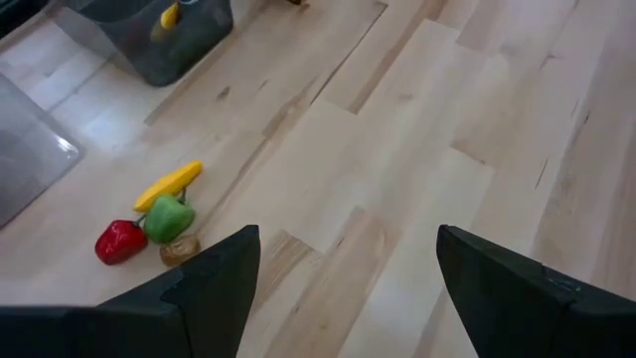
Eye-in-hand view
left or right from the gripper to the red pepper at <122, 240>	left
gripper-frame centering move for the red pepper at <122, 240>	left: 6.3 inches / down: 2.7 inches
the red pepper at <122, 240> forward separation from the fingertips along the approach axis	4.4 inches
